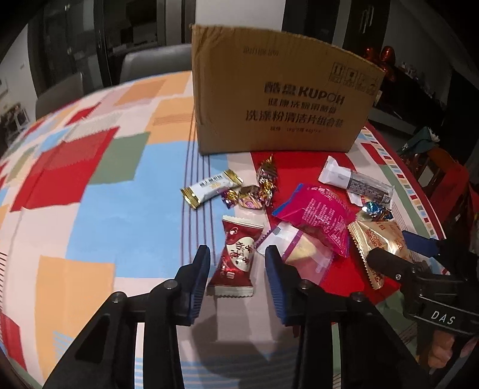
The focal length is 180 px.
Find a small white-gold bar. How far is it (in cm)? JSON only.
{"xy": [211, 187], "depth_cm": 17.4}
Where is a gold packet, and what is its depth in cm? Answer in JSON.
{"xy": [380, 239], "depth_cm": 12.3}
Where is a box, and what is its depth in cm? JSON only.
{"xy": [278, 99], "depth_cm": 16.4}
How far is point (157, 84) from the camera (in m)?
0.409
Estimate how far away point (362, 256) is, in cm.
12.9
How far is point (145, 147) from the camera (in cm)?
22.3
